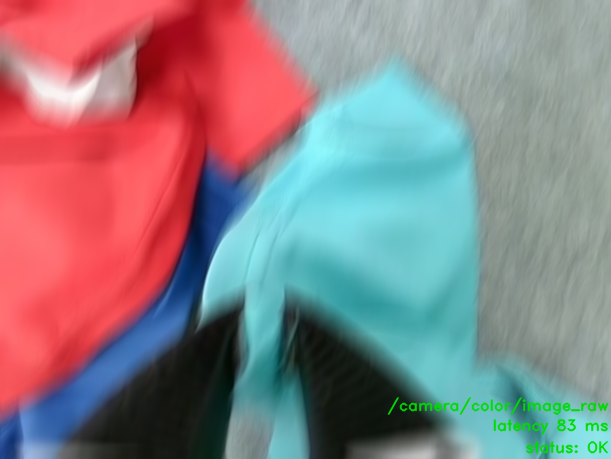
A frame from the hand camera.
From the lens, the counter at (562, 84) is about 269mm away.
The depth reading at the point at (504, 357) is 288mm.
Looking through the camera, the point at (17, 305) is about 191mm away.
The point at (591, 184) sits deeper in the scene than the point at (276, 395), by 148mm.
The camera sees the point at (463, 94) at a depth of 261mm.
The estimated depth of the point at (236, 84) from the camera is 240mm.
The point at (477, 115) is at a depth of 264mm.
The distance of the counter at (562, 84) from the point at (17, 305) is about 282mm.
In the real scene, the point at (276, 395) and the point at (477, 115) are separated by 195mm, point to point.
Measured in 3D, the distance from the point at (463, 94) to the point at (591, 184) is 90mm.
